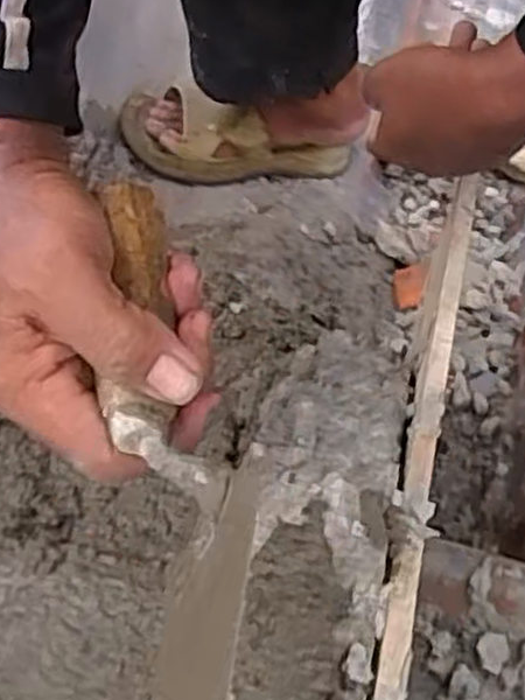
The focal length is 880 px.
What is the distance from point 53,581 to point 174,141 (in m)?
0.471

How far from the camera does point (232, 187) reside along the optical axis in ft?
2.960

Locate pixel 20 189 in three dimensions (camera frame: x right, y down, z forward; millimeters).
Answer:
(-91, -62, 337)

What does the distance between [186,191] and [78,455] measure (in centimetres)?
55.4

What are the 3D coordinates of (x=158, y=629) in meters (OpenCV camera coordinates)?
(-0.055, 0.150, 0.521)

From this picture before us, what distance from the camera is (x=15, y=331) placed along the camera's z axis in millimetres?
335

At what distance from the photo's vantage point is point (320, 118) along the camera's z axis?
93.2 centimetres

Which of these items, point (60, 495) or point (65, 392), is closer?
point (65, 392)

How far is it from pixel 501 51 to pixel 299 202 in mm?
498

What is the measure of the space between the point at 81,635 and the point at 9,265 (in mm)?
278

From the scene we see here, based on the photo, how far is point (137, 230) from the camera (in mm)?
387

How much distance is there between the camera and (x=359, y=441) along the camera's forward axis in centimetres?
48.3

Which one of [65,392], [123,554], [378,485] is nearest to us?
[65,392]

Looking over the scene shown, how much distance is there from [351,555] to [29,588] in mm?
208

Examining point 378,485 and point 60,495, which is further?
point 60,495

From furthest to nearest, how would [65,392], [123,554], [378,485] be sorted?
[123,554]
[378,485]
[65,392]

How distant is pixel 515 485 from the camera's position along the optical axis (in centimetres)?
76.2

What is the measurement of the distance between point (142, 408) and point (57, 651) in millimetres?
246

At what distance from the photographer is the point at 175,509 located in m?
0.588

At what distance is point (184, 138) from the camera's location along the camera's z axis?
87.4 cm

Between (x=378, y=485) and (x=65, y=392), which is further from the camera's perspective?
(x=378, y=485)

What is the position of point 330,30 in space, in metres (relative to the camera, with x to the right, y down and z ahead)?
(0.061, -0.291, 0.764)

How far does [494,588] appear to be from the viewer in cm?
63.3
